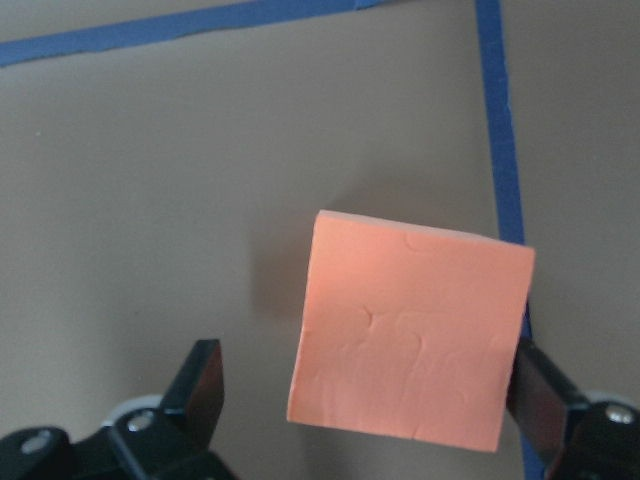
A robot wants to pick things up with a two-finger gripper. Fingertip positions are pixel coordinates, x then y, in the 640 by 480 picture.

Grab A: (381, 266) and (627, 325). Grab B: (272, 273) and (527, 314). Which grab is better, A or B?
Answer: B

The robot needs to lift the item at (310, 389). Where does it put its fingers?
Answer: [[282, 279], [506, 340]]

